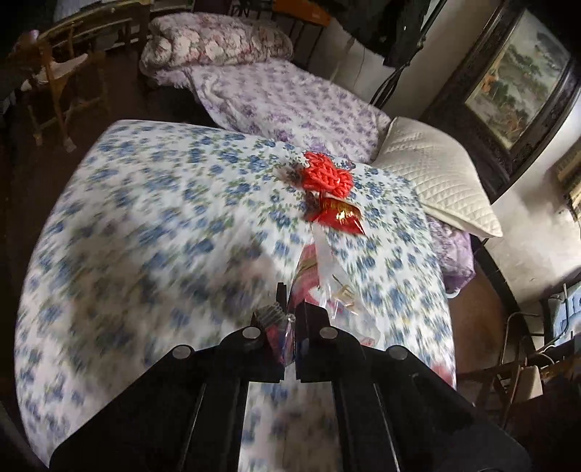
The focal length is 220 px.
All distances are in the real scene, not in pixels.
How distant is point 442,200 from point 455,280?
195 mm

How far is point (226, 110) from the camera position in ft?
2.033

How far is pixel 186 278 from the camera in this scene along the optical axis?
0.160 meters

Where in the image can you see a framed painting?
(516, 76)

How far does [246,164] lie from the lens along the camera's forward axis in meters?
0.243

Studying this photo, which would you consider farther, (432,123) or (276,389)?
(432,123)

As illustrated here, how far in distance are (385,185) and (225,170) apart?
0.747 feet

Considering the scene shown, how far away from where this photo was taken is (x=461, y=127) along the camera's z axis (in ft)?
2.511

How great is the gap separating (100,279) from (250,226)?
0.477 feet

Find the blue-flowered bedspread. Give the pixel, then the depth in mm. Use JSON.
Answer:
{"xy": [163, 225], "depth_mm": 175}

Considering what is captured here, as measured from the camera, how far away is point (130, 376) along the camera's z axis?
4.13 inches

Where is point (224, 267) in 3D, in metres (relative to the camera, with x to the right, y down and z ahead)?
(-0.054, 0.028, 0.175)

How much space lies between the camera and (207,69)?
2.338 feet

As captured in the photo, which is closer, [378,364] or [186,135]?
[378,364]

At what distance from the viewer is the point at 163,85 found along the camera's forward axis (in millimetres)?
761

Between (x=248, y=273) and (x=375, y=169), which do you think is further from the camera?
(x=375, y=169)

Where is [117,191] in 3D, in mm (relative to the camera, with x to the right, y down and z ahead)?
(-175, -42, 173)

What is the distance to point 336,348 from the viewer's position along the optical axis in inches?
2.57

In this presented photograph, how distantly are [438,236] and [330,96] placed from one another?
2.702 feet

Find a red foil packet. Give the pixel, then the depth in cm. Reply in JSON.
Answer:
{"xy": [340, 216], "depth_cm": 21.9}
